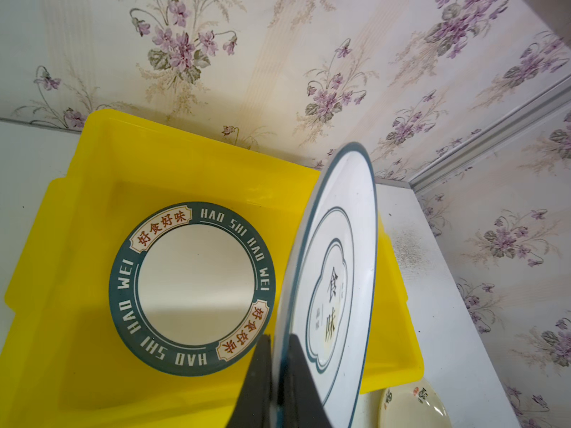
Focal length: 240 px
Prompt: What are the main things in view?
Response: plates, a yellow bin, a dark gripper, floral wallpaper

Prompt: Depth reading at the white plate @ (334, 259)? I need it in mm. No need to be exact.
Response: ~148 millimetres

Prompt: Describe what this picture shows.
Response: A dark gripper holds a white plate on edge over a yellow bin that has a green-rimmed plate in it, with floral-patterned wallpaper behind.

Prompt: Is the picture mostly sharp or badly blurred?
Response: mostly sharp

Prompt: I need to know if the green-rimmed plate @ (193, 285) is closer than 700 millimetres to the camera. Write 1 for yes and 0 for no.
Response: 1

